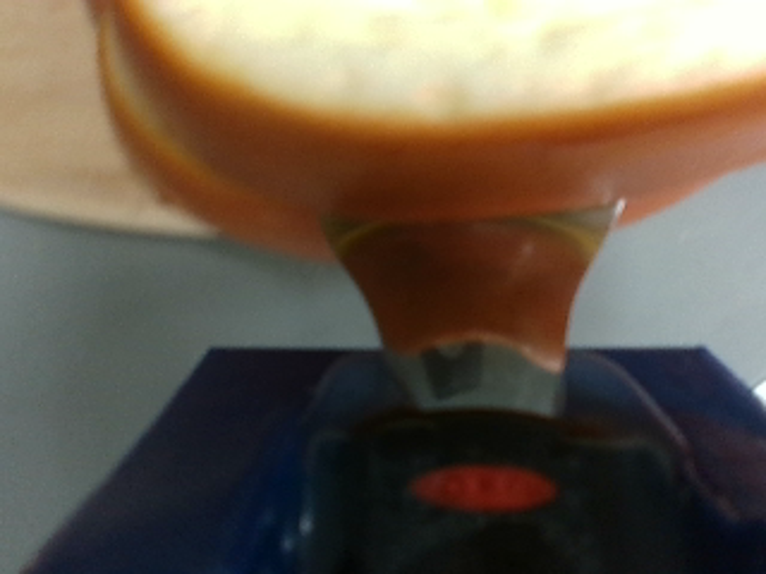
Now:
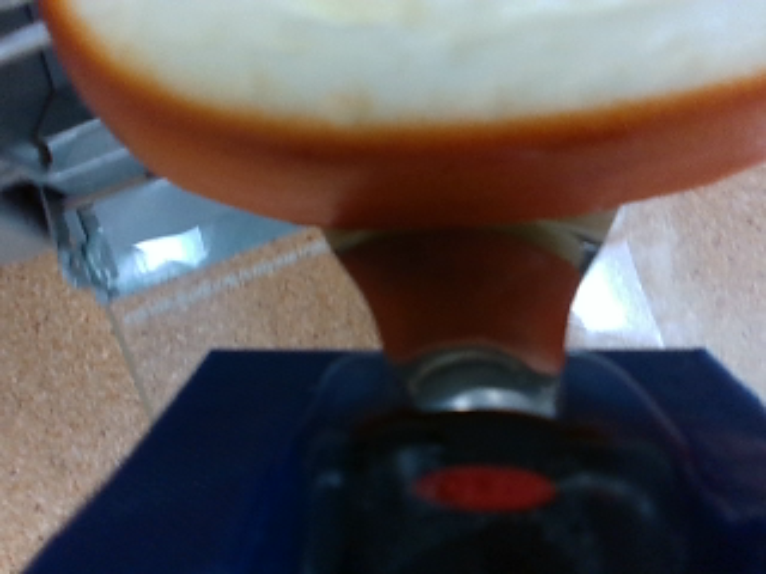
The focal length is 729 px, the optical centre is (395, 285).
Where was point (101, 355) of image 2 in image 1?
out of view
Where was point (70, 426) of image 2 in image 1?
out of view
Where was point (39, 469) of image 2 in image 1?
out of view
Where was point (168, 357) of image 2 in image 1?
out of view
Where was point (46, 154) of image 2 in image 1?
out of view
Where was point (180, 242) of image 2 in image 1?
out of view
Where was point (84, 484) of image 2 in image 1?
out of view
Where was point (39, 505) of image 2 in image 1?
out of view
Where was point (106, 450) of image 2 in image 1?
out of view
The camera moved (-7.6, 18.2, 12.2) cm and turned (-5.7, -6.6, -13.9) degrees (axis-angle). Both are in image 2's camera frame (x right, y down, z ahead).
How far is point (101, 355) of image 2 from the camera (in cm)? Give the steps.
In image 1: out of view, so can't triangulate
Estimated depth ≈ 24.3 cm
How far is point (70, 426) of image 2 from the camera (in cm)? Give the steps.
In image 1: out of view, so can't triangulate
Estimated depth ≈ 24.2 cm
